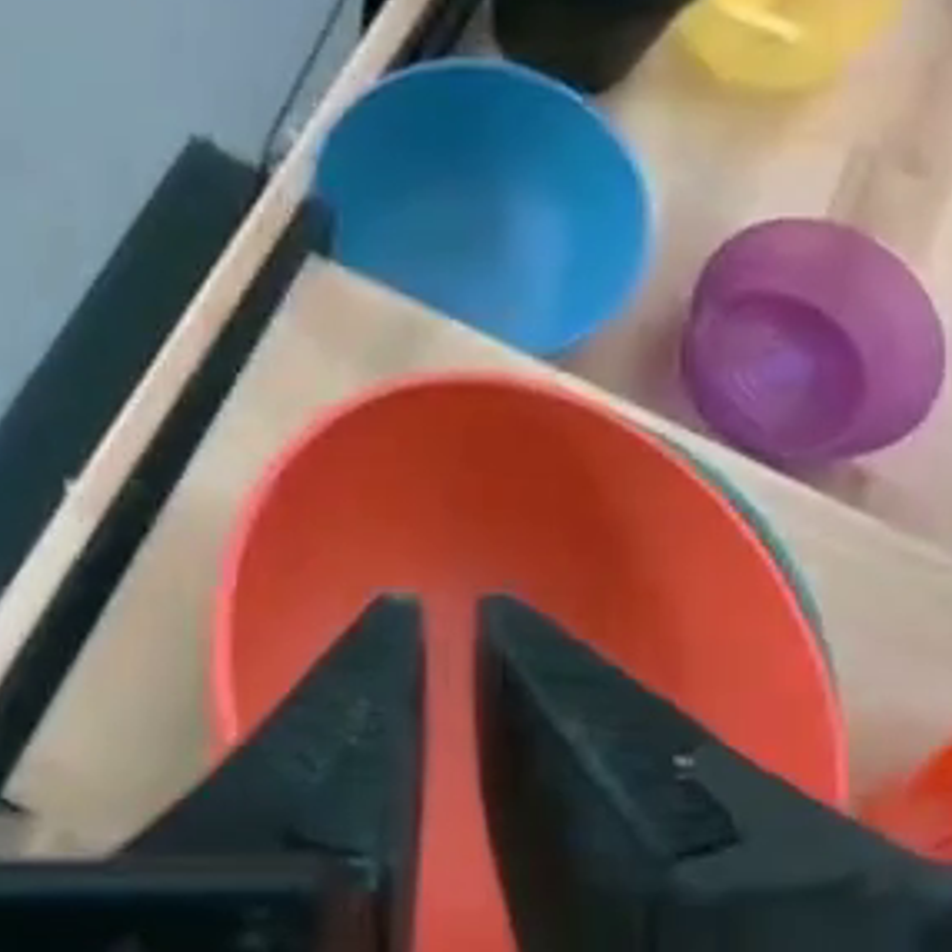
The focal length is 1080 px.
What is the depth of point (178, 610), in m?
0.325
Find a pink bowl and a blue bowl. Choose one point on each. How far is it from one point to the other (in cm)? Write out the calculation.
Pink bowl: pixel (813, 327), depth ≈ 53.2 cm
Blue bowl: pixel (480, 184), depth ≈ 51.1 cm
Difference in the image plane ≈ 18.0 cm
Depth difference = 53.2 − 51.1 = 2.1 cm
Distance = √(difference in the image plane² + depth difference²) = √(18.0² + 2.1²) = 18.1 cm
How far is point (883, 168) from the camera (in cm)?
56.6
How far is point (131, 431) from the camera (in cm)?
49.4
